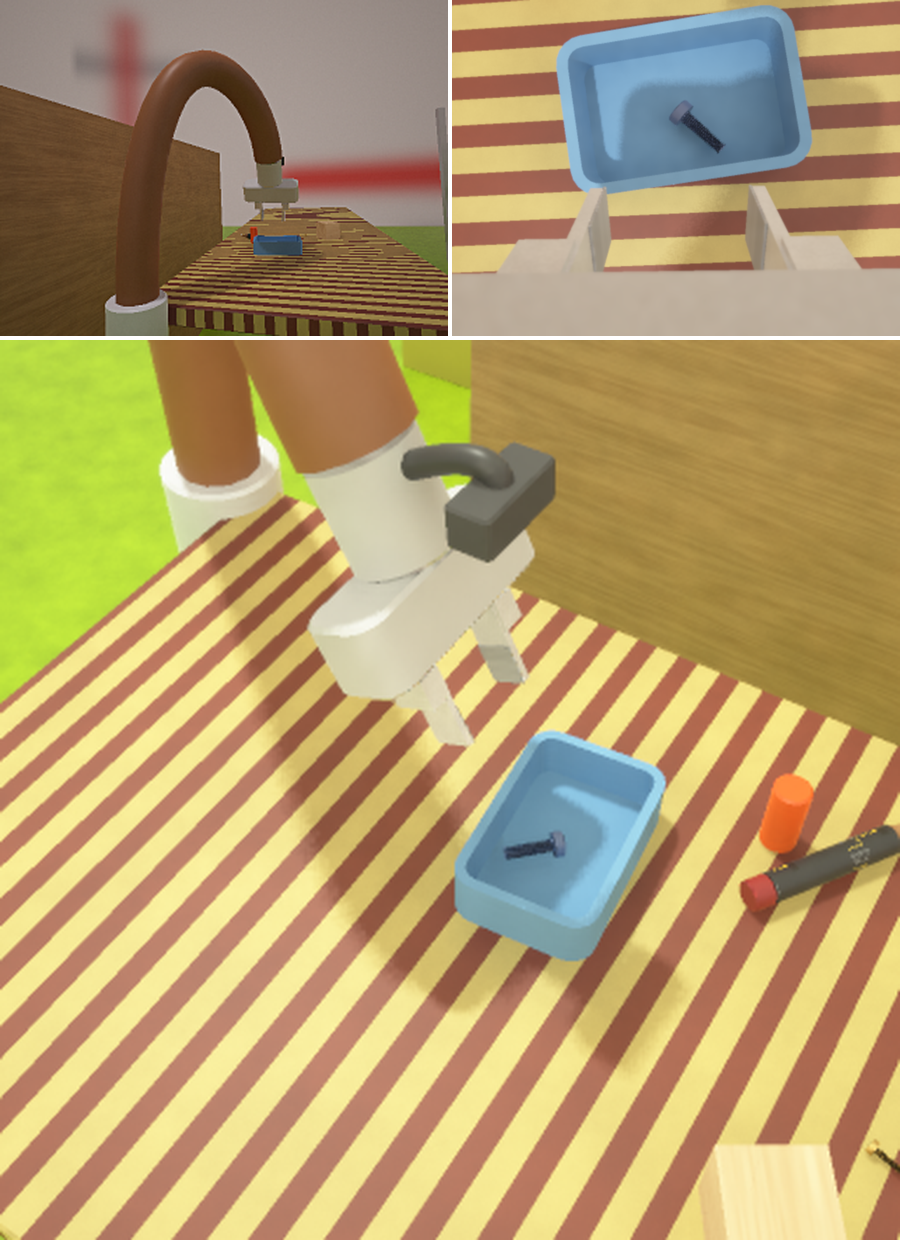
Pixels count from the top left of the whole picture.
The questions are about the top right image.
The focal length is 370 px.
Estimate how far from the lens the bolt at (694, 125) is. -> 211 mm
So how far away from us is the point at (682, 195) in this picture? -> 224 mm
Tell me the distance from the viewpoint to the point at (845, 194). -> 219 mm
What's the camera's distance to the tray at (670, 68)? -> 224 mm
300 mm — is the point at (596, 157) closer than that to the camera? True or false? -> true
